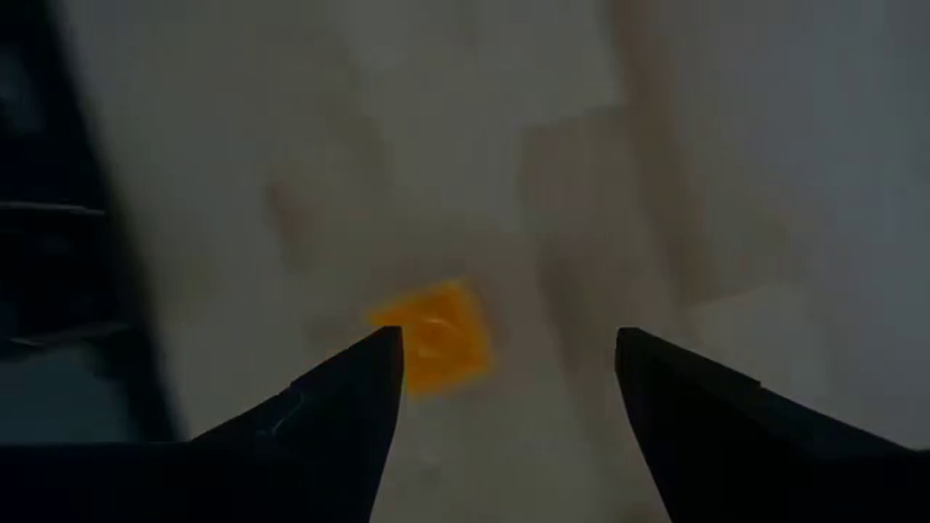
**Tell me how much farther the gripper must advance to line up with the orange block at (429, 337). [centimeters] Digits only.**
4.1

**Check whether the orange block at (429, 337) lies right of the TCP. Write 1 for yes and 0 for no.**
0

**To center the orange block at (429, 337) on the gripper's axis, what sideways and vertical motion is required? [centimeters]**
2.4 to the left and 2.2 down

